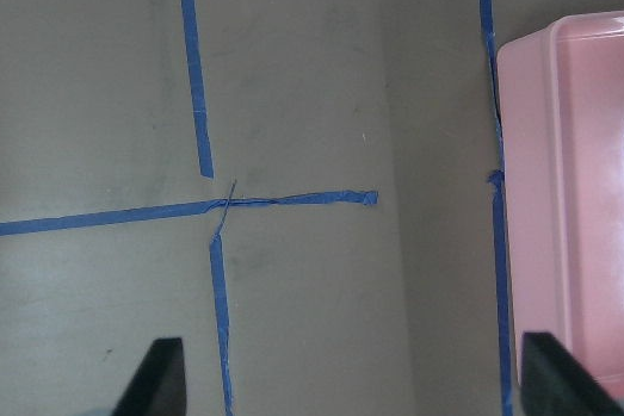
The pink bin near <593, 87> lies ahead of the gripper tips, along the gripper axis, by 0.309 m.
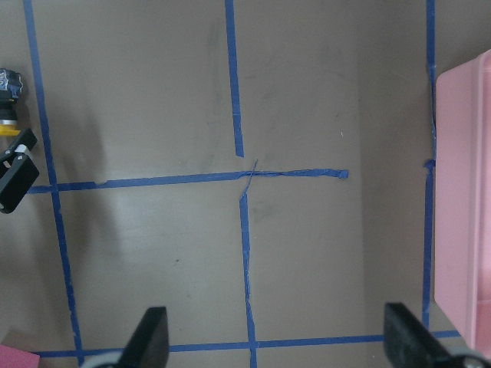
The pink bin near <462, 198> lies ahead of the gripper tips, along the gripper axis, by 0.223 m.
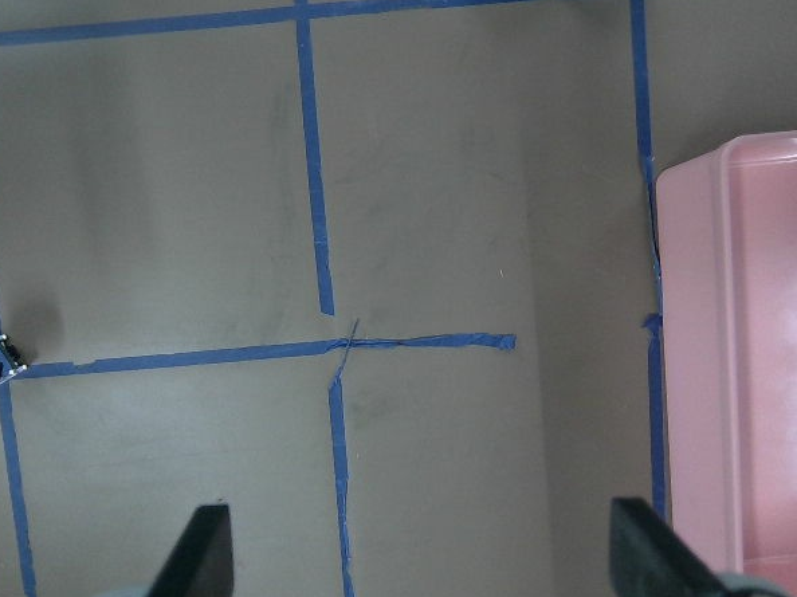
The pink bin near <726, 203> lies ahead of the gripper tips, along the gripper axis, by 0.201 m.
